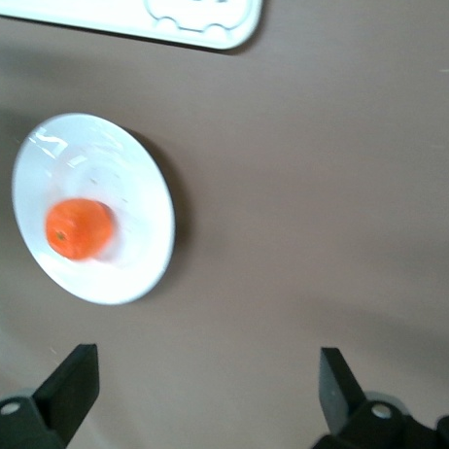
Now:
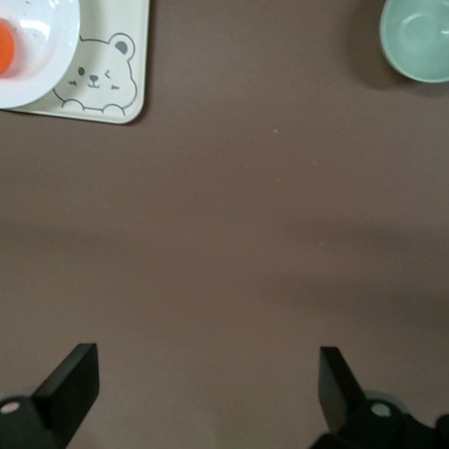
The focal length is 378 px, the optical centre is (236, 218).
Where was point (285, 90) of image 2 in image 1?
out of view
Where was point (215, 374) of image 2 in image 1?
[297, 398]
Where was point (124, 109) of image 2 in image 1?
[230, 31]
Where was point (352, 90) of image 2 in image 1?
out of view
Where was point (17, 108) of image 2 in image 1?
[102, 27]
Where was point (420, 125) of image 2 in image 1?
out of view
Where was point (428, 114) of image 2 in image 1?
out of view
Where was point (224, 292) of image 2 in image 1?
[329, 294]
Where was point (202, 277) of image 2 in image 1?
[301, 270]
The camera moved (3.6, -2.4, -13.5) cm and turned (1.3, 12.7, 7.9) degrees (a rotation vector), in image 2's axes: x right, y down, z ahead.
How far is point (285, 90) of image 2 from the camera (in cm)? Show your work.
Same point in image 1: out of view, so can't triangulate
Depth by eye ≈ 47.5 cm
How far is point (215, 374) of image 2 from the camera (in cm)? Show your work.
Same point in image 1: (297, 398)
Lens distortion: small
Without the rotation = (297, 398) rotated by (-1.3, -12.7, -7.9) degrees = (238, 401)
Parallax in y = 401 - 374 = 27 px
Pixels from centre = 401 - 218 = 183 px
Depth = (focal length · move down - pixels from centre · move ahead) / parallax = (378 · (-2.4) - 183 · (-13.5)) / 27 = (-907.2 - (-2470.5)) / 27 = 1563.3 / 27 = 57.9 cm
